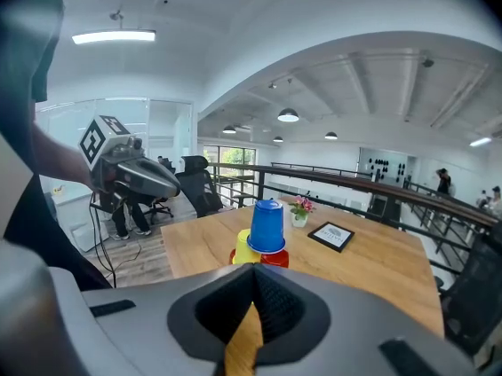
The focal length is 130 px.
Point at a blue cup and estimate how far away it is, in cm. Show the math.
Pixel: (266, 238)
Edges: (251, 227), (282, 227)
Span in pixels = 282 - 251 = 31 px
Actual span ≈ 5.5 cm
Distance = focal length · actual span / span in pixels = 130 · 5.5 / 31 = 23.1 cm
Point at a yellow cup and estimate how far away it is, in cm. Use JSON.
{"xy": [246, 254], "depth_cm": 25.8}
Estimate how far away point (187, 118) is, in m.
2.71
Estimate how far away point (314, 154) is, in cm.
571.6
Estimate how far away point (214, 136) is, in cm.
528.0
